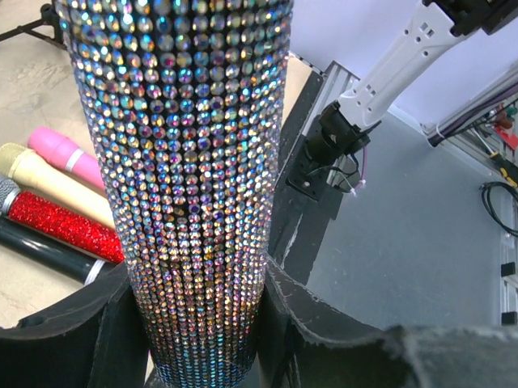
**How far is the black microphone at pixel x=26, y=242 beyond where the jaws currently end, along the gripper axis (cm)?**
Approx. 15.6 cm.

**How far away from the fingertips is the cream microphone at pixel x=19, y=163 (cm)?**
Approx. 39.2 cm.

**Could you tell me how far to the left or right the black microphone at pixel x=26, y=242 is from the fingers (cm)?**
23.0 cm left.

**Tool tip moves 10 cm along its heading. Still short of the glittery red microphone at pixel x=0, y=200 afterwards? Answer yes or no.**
Yes.

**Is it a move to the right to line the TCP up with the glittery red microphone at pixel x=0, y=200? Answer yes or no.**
No.

